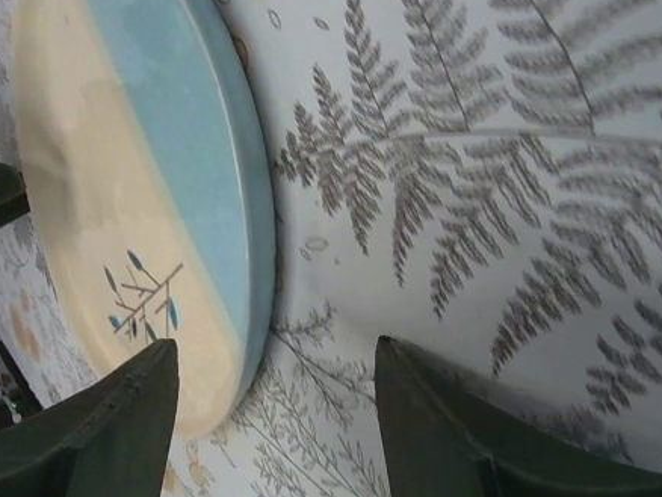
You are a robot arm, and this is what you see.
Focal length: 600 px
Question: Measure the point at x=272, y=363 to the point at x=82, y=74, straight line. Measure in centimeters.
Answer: 15.0 centimeters.

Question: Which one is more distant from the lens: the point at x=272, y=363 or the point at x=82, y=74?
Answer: The point at x=82, y=74.

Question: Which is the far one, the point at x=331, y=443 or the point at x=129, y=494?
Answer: The point at x=331, y=443.

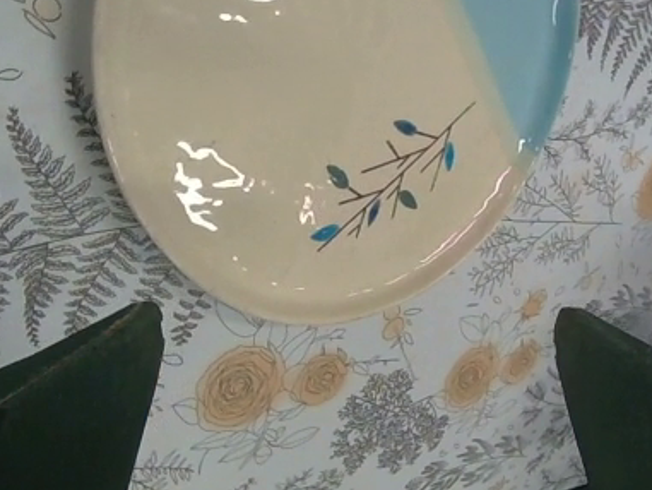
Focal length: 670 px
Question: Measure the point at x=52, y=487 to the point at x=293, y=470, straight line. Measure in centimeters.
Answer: 22.7 centimeters.

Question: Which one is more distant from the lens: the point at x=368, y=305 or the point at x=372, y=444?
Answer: The point at x=372, y=444.

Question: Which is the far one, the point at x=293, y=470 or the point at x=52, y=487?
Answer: The point at x=293, y=470.

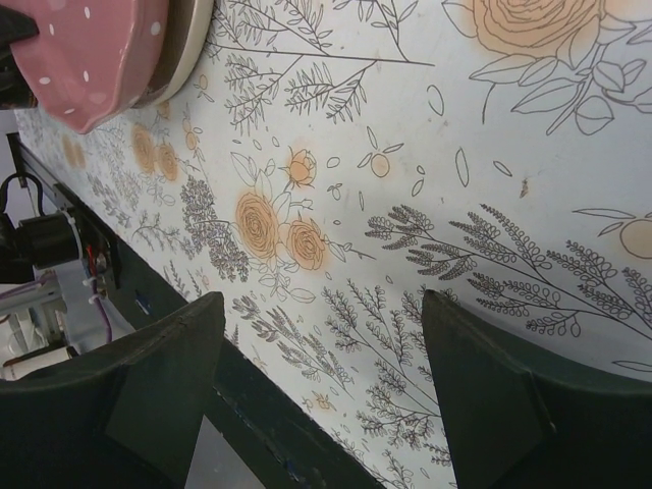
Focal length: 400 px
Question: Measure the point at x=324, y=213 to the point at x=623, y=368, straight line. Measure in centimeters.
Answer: 12.6 centimeters.

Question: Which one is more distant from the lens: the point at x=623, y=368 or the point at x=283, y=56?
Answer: The point at x=283, y=56.

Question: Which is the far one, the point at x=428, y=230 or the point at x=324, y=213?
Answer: The point at x=324, y=213.

